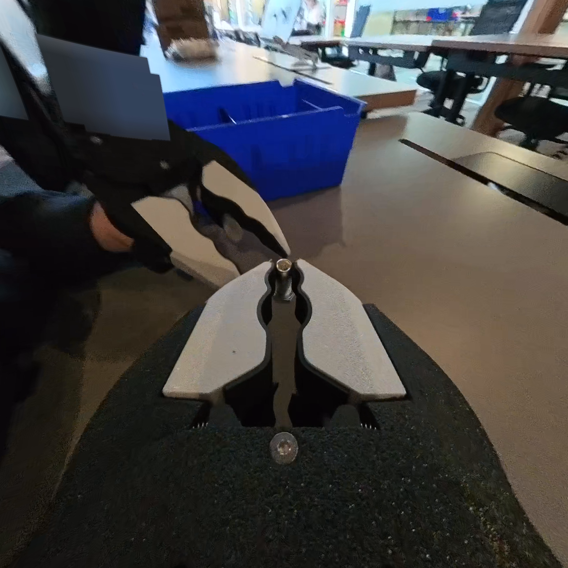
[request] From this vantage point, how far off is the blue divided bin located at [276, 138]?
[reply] 27.3 cm
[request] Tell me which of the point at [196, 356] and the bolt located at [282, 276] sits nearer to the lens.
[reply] The point at [196, 356]
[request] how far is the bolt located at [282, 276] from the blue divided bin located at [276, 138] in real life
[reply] 21.2 cm
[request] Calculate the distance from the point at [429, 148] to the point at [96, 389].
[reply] 59.8 cm
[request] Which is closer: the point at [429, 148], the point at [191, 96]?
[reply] The point at [191, 96]
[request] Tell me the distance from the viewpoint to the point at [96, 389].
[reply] 17.2 cm
